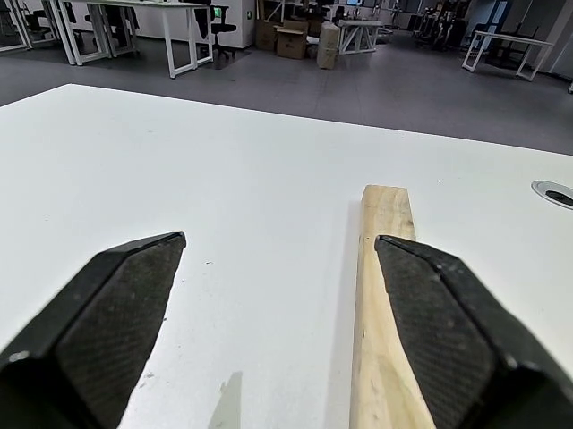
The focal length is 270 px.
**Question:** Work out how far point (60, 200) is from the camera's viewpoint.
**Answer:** 23.0 cm

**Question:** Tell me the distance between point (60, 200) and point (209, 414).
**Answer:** 21.9 cm

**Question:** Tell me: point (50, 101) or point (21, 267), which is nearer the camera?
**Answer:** point (21, 267)

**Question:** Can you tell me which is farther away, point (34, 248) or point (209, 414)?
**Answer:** point (34, 248)

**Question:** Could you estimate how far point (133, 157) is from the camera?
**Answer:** 29.3 cm

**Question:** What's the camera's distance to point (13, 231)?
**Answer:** 20.0 cm

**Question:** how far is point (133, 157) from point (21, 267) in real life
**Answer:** 15.6 cm

